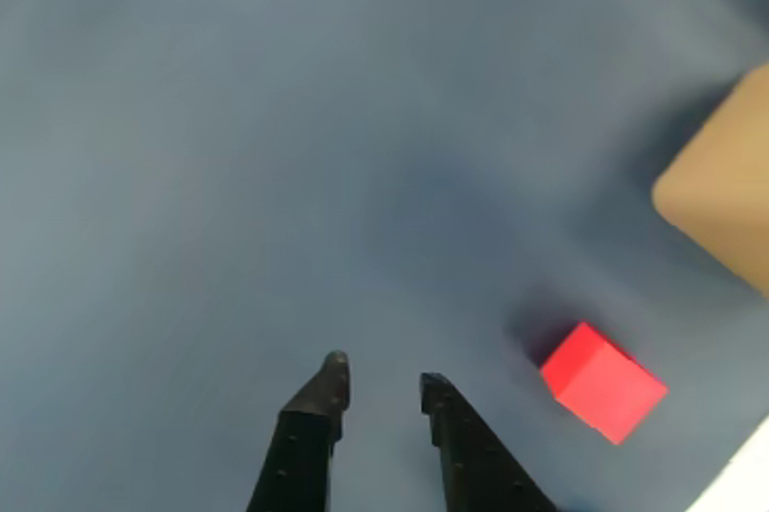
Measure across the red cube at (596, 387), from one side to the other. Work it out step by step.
Real size ≈ 3.1 cm
Edges: (575, 414), (625, 354)
Apparent size = √((625 − 575)² + (414 − 354)²) = 78 px
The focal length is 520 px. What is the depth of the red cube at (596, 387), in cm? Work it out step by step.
Distance = focal length × real size ÷ apparent size = 520 × 3.1 ÷ 78 = 20.7 cm
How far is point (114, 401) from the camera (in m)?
0.263
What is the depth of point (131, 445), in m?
0.265
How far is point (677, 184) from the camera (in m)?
0.204
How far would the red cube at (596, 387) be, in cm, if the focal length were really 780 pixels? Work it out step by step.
Distance = focal length × real size ÷ apparent size = 780 × 3.1 ÷ 78 = 31.0 cm
